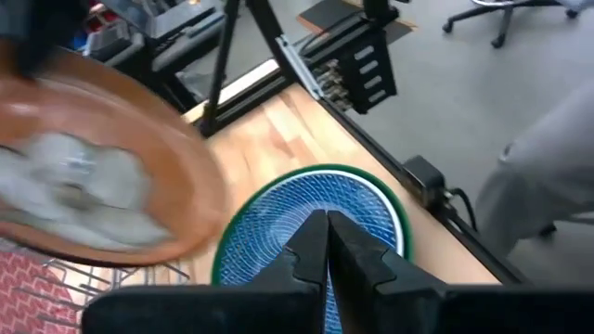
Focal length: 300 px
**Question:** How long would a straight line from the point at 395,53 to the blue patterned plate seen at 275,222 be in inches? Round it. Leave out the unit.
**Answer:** 76

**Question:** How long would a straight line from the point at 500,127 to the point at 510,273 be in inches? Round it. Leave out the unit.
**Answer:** 51

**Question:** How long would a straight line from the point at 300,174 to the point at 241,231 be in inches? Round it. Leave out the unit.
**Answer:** 4

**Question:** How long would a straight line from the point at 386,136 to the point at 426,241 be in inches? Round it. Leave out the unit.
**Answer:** 51

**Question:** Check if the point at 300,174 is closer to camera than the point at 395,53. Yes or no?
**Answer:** yes

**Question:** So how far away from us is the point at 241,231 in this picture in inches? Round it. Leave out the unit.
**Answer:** 16

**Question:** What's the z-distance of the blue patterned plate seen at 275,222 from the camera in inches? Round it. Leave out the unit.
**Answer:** 16

